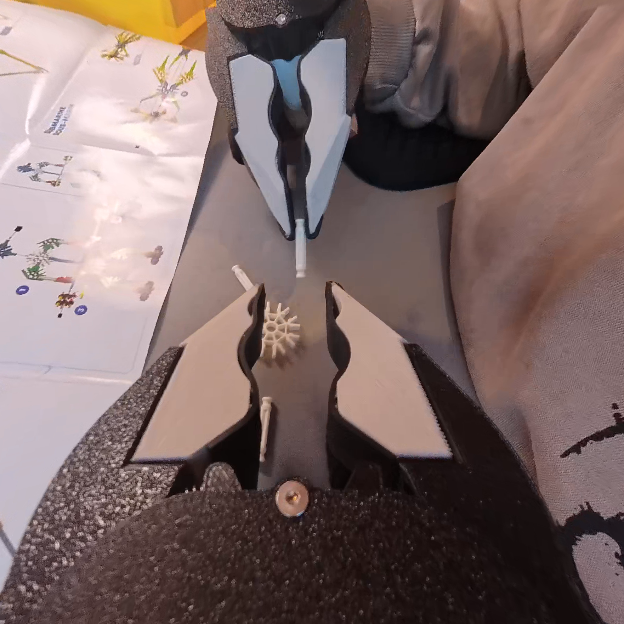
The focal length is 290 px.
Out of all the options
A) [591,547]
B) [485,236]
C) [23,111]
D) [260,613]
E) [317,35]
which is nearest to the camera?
[260,613]

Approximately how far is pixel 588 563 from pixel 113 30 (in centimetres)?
57.2

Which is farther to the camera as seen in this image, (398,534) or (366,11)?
(366,11)

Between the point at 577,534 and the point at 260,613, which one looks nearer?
the point at 260,613

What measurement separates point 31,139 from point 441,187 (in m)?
0.365

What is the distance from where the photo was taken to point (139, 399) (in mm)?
73

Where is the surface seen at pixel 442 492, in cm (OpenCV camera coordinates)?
(2.6, 3.6, 5.7)

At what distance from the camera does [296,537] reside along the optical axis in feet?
0.153

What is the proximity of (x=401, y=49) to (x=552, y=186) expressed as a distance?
0.163m

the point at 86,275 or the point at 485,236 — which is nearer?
the point at 86,275

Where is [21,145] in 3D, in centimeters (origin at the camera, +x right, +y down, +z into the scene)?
(-23.4, -13.3, 22.3)

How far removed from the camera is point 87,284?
0.180 meters

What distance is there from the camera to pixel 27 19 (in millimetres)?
285

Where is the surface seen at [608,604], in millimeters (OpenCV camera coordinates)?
(134, 133, 132)

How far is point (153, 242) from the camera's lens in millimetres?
204

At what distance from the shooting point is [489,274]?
209mm

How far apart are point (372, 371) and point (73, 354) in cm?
17.2

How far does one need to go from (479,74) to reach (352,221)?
7.15 inches

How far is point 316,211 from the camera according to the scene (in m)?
0.161

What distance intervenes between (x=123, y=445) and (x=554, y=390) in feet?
0.662

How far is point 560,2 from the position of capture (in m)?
0.230

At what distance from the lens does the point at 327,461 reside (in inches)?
6.20

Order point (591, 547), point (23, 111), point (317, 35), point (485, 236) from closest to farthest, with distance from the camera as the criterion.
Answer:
point (591, 547) < point (317, 35) < point (485, 236) < point (23, 111)
